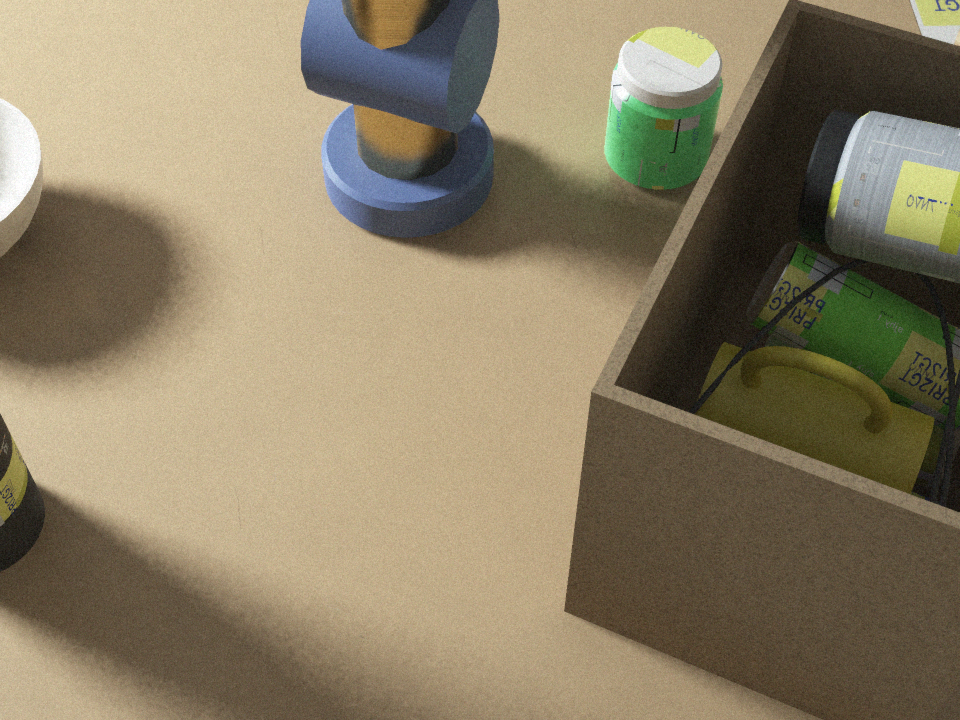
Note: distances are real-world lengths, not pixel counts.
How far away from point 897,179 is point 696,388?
227 millimetres

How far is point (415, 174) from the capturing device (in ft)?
3.03

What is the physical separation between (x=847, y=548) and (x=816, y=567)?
27mm

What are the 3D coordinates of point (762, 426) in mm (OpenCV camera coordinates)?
(143, 34, 679)

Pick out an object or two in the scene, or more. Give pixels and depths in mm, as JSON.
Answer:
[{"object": "jar", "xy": [663, 107], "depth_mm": 904}]

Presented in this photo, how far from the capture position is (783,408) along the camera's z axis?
2.227 feet

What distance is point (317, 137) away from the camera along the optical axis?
1.00 meters

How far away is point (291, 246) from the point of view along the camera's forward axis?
93.6cm

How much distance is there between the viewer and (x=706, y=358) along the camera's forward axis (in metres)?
0.88

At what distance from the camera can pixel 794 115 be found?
2.652ft

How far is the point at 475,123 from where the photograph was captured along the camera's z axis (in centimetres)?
96.0

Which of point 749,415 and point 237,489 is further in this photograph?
point 237,489

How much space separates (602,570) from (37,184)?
0.46 metres

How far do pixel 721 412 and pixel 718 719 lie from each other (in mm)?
177

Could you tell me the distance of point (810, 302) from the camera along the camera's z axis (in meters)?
0.73

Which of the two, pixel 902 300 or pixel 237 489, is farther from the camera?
pixel 237 489

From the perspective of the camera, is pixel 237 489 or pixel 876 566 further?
pixel 237 489

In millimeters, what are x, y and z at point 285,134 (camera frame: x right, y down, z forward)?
(-146, -169, 1002)
